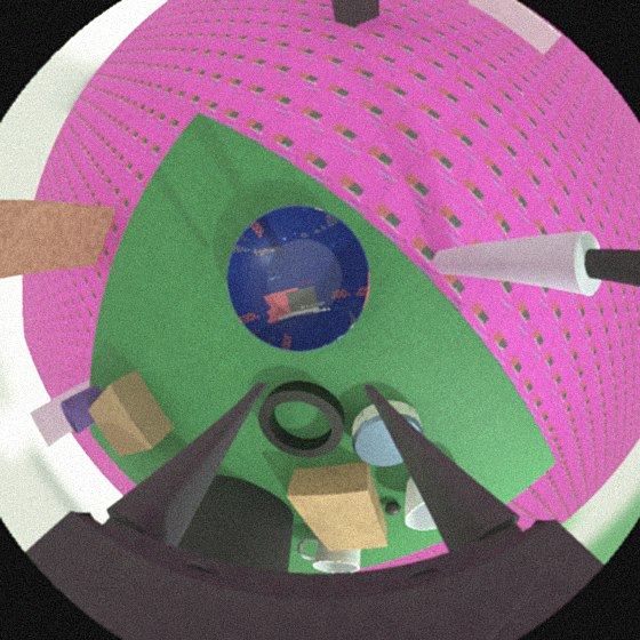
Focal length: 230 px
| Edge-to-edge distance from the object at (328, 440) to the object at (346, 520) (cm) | 5 |
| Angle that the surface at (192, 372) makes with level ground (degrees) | 0 |
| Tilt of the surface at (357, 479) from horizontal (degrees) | 90 |
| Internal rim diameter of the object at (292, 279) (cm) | 13 |
